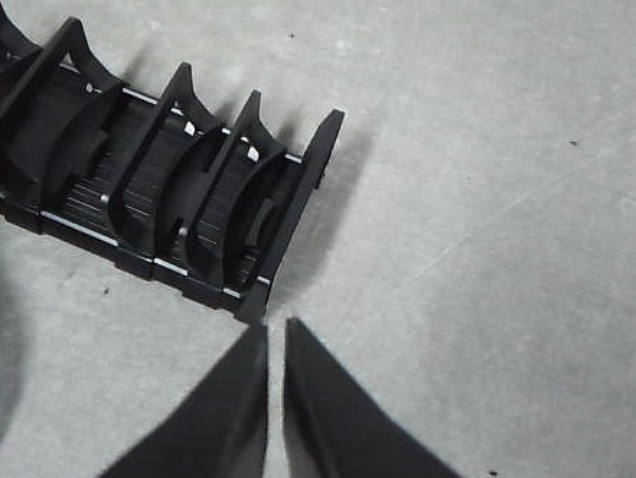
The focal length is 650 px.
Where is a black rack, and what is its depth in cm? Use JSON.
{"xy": [23, 129], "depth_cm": 40.8}
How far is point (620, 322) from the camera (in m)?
0.423
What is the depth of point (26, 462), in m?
0.350
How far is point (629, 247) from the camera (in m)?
0.450
